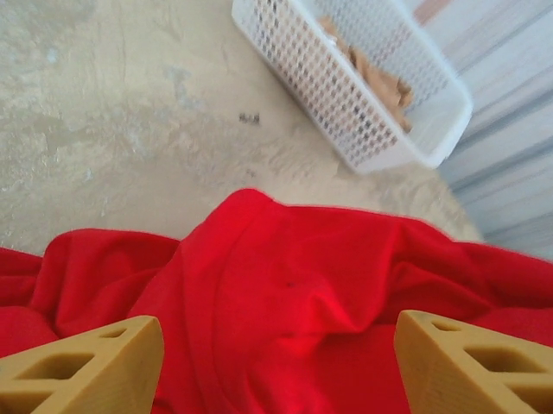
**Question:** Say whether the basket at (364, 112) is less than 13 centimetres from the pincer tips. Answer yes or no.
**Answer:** no

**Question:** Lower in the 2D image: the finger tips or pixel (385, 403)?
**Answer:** pixel (385, 403)

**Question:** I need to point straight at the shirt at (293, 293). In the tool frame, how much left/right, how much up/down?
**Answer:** 0.8 centimetres right and 2.6 centimetres down

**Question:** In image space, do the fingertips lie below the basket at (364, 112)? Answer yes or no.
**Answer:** yes

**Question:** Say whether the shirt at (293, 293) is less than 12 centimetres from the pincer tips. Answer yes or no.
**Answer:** yes

